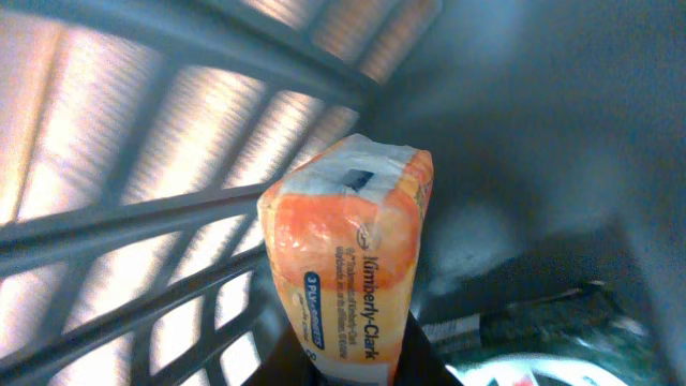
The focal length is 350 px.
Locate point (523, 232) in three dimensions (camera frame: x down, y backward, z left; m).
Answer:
(0.012, -0.110, -0.057)

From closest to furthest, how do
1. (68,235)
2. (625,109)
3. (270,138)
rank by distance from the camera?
1. (68,235)
2. (270,138)
3. (625,109)

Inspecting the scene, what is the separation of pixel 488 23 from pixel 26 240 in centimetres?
11.2

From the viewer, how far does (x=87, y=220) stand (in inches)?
2.00

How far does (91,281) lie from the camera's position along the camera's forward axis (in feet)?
0.201

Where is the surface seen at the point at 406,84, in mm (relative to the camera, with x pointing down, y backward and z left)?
(-33, -105, -18)

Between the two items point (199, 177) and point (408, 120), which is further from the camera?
point (408, 120)

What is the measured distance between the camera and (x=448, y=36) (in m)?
0.099

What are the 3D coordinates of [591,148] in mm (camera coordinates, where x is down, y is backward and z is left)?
(-13, -100, -71)

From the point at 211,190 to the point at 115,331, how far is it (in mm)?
41

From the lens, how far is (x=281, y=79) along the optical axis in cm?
6.3

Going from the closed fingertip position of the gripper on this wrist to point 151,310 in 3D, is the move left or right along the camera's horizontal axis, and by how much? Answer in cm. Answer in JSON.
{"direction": "left", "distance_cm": 4.7}

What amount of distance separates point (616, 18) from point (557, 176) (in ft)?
0.145

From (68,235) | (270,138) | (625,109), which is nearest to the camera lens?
(68,235)

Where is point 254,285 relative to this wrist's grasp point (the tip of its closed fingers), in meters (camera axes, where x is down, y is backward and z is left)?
(0.001, -0.034, 0.033)

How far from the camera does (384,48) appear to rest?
0.283 ft

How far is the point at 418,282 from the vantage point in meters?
0.124

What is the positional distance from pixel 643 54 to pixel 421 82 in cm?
5.8

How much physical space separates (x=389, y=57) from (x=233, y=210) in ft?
0.186

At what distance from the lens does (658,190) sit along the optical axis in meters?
0.097

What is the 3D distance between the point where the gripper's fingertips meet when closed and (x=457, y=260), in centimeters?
4.7

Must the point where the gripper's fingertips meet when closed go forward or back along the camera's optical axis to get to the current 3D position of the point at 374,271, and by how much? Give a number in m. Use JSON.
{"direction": "back", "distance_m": 0.040}

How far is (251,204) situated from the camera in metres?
0.091

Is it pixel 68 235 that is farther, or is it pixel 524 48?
pixel 524 48

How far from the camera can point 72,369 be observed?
0.072 metres

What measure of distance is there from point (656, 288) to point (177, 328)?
13.9 cm

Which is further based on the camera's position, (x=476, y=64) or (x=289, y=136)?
(x=476, y=64)
